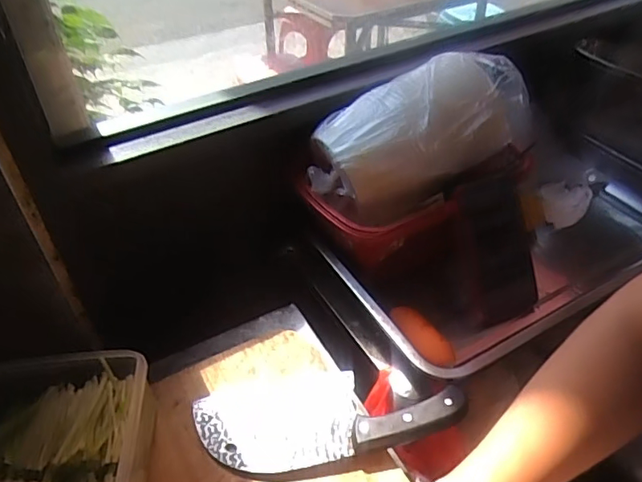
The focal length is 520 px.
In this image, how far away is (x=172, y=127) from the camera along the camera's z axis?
1.824ft

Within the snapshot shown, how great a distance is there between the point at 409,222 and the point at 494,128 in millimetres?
145

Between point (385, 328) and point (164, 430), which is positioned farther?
point (385, 328)

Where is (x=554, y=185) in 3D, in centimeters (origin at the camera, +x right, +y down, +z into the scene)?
(34.9, -8.2, 78.1)

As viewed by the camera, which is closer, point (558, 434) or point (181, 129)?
point (558, 434)

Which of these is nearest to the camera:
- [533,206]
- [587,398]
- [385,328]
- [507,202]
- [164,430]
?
[587,398]

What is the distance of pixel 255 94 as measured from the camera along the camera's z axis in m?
0.598

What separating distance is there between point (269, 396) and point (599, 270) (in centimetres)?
45.1

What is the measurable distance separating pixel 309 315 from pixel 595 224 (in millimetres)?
426

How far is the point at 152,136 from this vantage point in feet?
1.787

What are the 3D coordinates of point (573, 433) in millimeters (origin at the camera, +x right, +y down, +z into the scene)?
(169, 129, 350)

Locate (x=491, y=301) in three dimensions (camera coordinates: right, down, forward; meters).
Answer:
(0.241, 0.086, 0.740)

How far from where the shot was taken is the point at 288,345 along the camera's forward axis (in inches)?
21.80

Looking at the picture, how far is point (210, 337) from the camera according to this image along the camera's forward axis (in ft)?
1.987

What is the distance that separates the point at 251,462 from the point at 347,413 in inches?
3.78

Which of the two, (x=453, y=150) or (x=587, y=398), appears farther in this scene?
(x=453, y=150)

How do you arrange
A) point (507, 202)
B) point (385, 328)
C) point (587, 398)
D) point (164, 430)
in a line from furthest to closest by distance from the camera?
1. point (507, 202)
2. point (385, 328)
3. point (164, 430)
4. point (587, 398)

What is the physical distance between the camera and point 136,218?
554 mm

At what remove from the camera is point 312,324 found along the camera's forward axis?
0.619 meters

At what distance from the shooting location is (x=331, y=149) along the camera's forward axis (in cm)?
56.0

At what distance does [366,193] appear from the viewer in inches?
22.08

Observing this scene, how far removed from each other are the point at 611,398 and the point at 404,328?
0.765 feet

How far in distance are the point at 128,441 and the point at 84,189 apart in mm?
242
